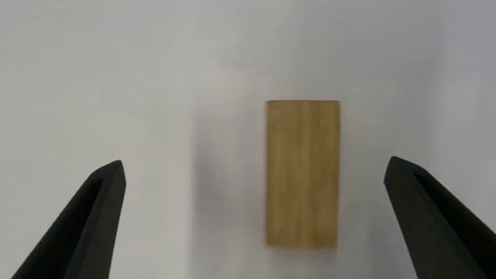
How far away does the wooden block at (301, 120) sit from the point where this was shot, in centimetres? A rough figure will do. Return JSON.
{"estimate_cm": 16}
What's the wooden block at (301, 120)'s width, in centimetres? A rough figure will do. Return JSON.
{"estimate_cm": 3}
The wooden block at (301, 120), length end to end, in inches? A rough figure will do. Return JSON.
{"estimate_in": 2}
